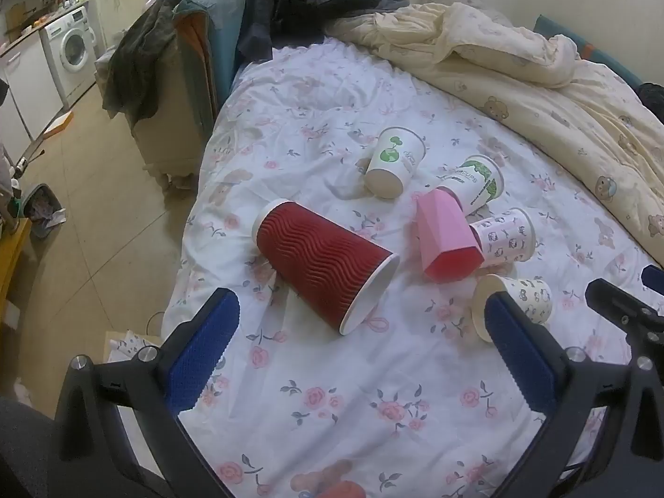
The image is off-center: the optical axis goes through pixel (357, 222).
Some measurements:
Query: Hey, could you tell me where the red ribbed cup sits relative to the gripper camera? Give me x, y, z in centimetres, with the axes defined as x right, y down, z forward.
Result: (-1.6, 4.9, 22.0)
